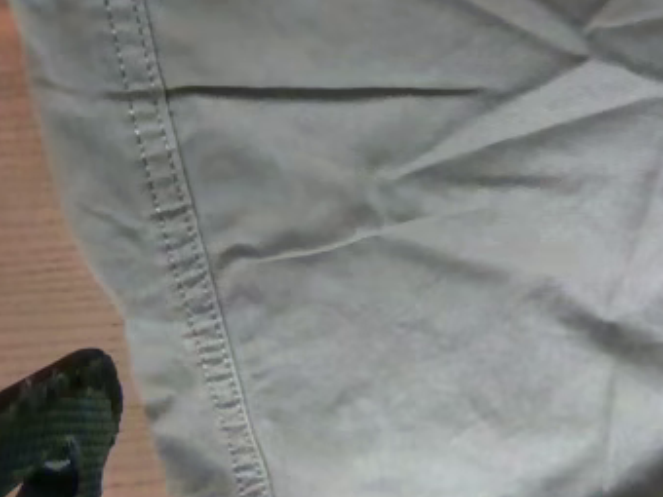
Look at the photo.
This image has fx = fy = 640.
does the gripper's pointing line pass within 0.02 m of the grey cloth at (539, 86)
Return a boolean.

false

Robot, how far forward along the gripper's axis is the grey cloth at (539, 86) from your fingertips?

100 mm

